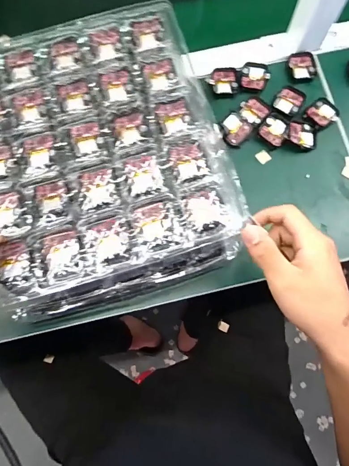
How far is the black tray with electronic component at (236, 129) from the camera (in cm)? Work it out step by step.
Opposite edges: (247, 121), (225, 142)
Real size ≈ 4.1 cm
Apparent size = √((247 − 225)² + (142 − 121)²) = 30 px
Focal length ≈ 340 px
Distance from the camera = focal length × real size ÷ apparent size = 340 × 4.1 ÷ 30 = 46.5 cm
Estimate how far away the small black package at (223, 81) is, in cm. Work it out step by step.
Opposite edges: (207, 82), (238, 82)
Real size ≈ 4.3 cm
Apparent size = 238 − 207 = 31 px
Distance from the camera = focal length × real size ÷ apparent size = 340 × 4.3 ÷ 31 = 47.2 cm
